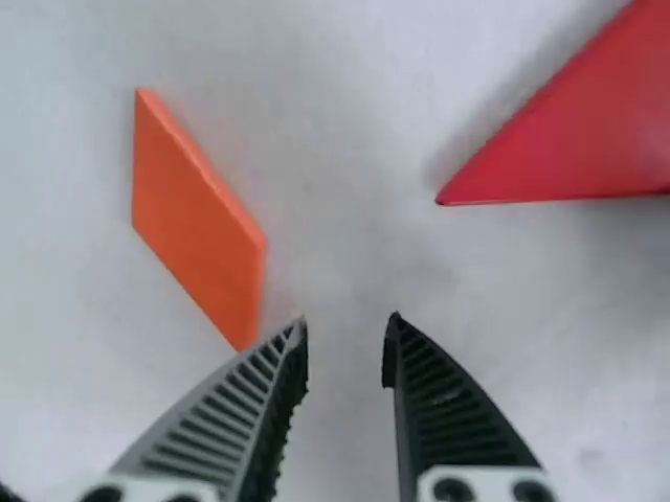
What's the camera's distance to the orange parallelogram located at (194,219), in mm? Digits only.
126
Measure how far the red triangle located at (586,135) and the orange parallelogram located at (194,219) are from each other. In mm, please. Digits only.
102
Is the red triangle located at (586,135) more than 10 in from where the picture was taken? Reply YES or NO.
NO
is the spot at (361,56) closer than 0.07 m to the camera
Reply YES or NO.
NO
